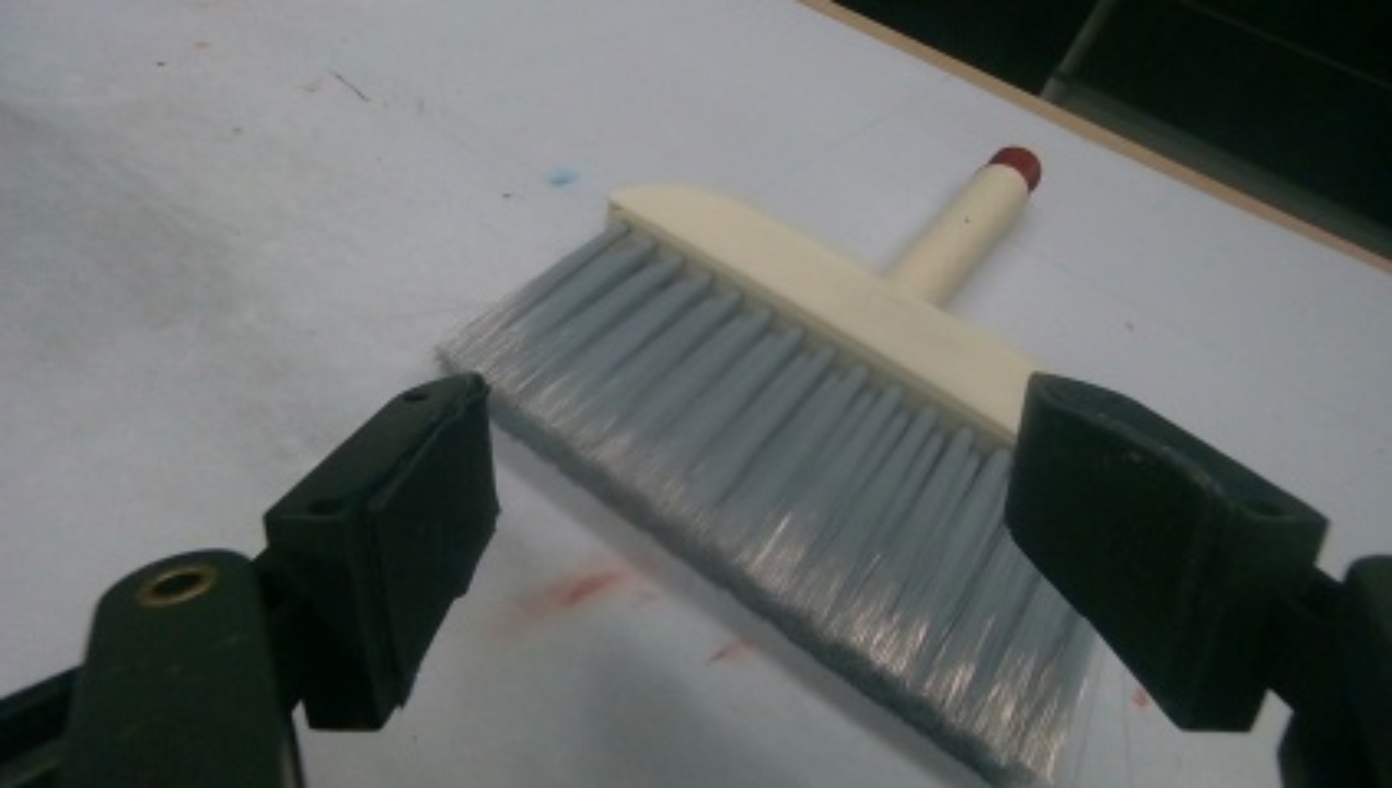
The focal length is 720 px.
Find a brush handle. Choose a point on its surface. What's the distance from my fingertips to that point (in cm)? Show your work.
Where the fingertips would meet: pixel (751, 435), depth ≈ 11.2 cm
Brush handle: pixel (953, 241), depth ≈ 24.1 cm
Forward = object depth - fingertip depth = 24.1 - 11.2 = 12.9 cm
Right of the fingertips ≈ 7.9 cm
Down from the fingertips ≈ -5.8 cm
Distance = sqrt(forward^2 + right^2 + down^2) = sqrt(12.9^2 + 7.9^2 + (-5.8)^2) = 16.2 cm
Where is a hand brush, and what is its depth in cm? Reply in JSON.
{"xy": [750, 385], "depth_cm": 17.2}
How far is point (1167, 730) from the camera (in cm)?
15.0
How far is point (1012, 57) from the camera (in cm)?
154.3
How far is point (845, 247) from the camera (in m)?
0.251
